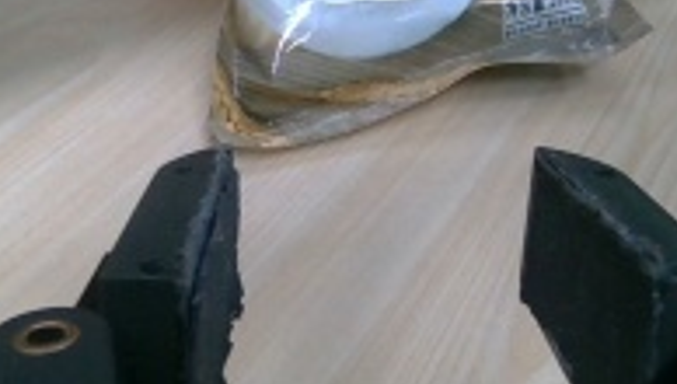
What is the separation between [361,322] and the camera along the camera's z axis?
0.20m

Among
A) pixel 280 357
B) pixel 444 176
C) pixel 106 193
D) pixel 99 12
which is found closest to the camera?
pixel 280 357

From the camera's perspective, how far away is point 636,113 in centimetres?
26.3

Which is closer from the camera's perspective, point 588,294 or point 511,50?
point 588,294

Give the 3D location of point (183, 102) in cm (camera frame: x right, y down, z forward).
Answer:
(-4.9, -2.8, 23.6)

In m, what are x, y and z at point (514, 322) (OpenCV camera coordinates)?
(0.046, 0.034, 0.202)

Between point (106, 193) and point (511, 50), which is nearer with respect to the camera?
point (106, 193)

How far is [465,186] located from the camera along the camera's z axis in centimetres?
23.0

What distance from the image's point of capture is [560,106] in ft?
0.85

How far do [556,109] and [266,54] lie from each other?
10.2cm

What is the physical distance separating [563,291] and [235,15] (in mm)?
162

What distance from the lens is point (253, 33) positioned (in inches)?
8.88

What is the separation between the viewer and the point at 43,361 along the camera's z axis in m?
0.07

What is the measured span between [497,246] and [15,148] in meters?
0.14

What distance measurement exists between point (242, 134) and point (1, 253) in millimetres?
75

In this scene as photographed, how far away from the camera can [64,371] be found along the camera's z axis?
64mm

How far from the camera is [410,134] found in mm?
242

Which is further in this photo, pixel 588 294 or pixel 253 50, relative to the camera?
pixel 253 50

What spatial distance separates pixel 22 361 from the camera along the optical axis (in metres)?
0.07

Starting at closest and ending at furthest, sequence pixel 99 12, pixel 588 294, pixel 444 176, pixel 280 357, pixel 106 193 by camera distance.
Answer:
pixel 588 294 < pixel 280 357 < pixel 106 193 < pixel 444 176 < pixel 99 12

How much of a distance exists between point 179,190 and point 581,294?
0.160 feet

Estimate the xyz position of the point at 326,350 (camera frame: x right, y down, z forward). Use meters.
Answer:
(-0.003, 0.039, 0.189)
